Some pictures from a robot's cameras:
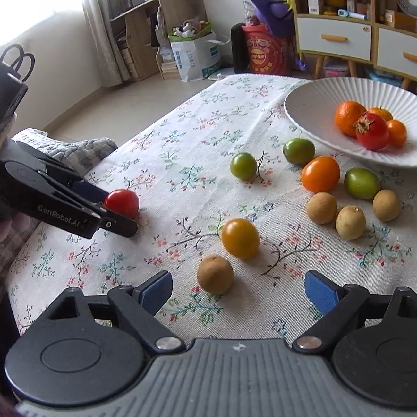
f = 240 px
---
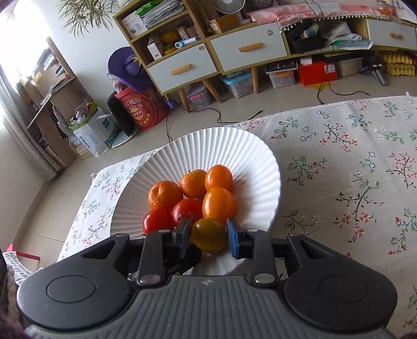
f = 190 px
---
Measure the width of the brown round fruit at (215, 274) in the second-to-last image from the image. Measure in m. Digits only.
0.026

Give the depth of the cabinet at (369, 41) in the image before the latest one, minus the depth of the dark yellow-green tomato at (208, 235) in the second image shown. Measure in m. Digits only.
0.571

